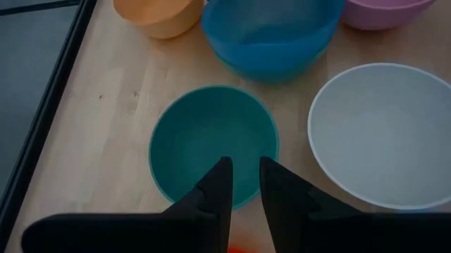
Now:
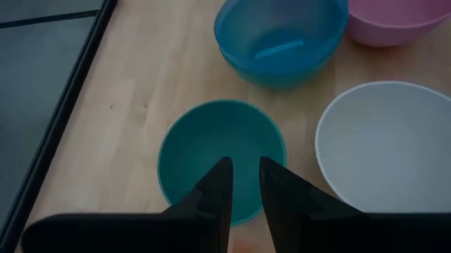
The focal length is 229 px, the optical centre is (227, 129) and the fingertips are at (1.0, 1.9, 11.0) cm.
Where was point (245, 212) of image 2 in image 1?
[239, 197]
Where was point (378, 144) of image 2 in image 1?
[371, 128]
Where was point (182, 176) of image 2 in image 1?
[175, 165]
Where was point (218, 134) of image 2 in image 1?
[210, 121]
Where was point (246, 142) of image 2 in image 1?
[238, 128]
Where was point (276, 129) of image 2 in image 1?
[268, 114]
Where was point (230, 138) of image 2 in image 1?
[222, 125]
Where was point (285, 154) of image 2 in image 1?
[277, 139]
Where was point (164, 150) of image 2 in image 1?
[155, 139]
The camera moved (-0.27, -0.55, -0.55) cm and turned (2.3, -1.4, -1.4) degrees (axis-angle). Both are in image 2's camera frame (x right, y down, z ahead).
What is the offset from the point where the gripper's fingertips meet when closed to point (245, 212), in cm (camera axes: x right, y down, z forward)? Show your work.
In image 1: (239, 197)
Lens distortion: small
With the camera's turn undone = (239, 197) rotated by (-2.3, 1.4, 1.4) degrees = (243, 208)
Shift in y = 208 - 212 = -4 px, too small to triangulate
Depth by eye ~ 25.1 cm
Right of the camera = (x - centre x) * depth / focal length = (245 - 227) * 25.1 / 229 = 2.0 cm
Down from the camera = (y - centre y) * depth / focal length = (212 - 129) * 25.1 / 229 = 9.1 cm
From the fingertips = (right, down, depth) - fingertips = (2.0, 9.1, 25.1) - (1.0, 1.9, 11.0) = (1.0, 7.2, 14.1) cm
Between the fingers? no
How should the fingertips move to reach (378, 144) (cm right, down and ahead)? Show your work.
In image 1: (371, 128)
Lens distortion: small
With the camera's turn undone = (371, 128) rotated by (-2.3, 1.4, 1.4) degrees = (379, 141)
Shift in y = 141 - 144 = -3 px, too small to triangulate
Depth by eye ~ 28.9 cm
Right of the camera ~ 19.2 cm
Down from the camera ~ 2.0 cm
From the fingertips = (right, down, depth) - fingertips = (19.2, 2.0, 28.9) - (1.0, 1.9, 11.0) = (18.2, 0.1, 17.9) cm
Between the fingers? no
